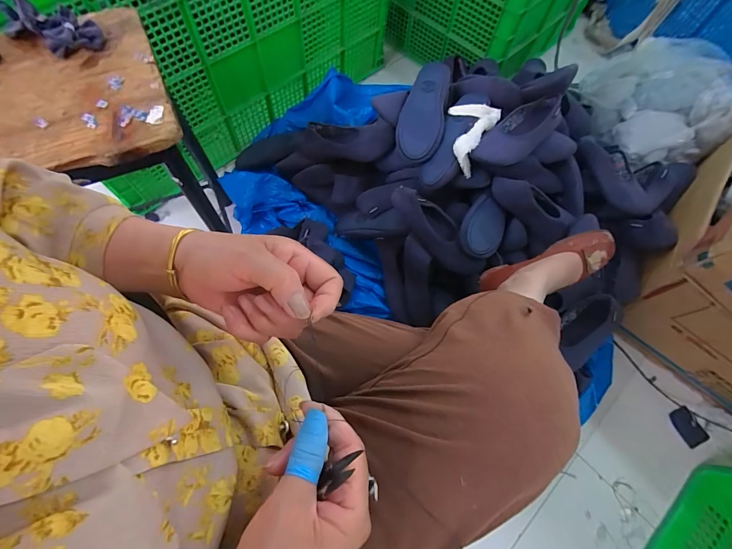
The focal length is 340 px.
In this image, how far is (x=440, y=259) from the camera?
0.789 m

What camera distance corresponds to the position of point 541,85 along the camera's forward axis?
0.739 metres

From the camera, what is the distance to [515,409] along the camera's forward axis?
0.256m

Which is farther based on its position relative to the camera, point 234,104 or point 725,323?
point 234,104

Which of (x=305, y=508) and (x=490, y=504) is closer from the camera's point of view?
(x=305, y=508)

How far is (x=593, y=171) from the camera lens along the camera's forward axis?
918 mm

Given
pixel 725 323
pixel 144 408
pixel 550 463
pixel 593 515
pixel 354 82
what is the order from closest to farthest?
pixel 144 408, pixel 550 463, pixel 725 323, pixel 593 515, pixel 354 82

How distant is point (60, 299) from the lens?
17.5 centimetres

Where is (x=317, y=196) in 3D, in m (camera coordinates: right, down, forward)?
(-0.142, -0.225, 0.982)

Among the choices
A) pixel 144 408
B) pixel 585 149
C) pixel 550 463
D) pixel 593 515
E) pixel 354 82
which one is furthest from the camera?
pixel 354 82

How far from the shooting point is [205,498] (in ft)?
0.716

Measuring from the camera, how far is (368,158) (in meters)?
0.882

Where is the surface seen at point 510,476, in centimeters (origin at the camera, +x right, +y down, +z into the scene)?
(10.4, 14.5, 24.9)

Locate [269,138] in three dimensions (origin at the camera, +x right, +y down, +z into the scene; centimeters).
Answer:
(-29.5, -41.1, 103.0)

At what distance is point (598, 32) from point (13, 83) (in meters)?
1.868

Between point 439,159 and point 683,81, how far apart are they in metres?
0.885

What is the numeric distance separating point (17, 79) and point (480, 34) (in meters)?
1.199

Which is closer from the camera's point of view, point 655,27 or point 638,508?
point 638,508

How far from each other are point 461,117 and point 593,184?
411mm

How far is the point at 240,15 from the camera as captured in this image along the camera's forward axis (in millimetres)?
790

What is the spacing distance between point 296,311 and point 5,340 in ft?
0.464

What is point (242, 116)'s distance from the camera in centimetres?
102.7

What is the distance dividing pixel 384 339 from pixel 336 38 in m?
1.022
